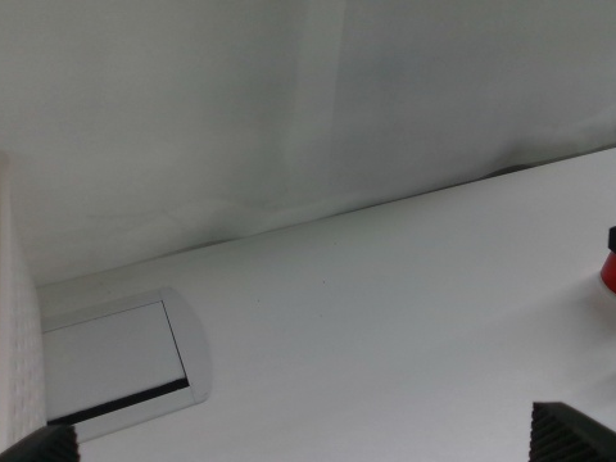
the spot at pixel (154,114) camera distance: 44.5 centimetres
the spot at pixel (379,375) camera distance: 44.3 centimetres
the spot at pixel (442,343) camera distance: 46.0 centimetres
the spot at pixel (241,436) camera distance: 41.5 centimetres
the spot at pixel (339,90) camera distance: 49.6 centimetres
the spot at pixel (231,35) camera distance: 41.8 centimetres
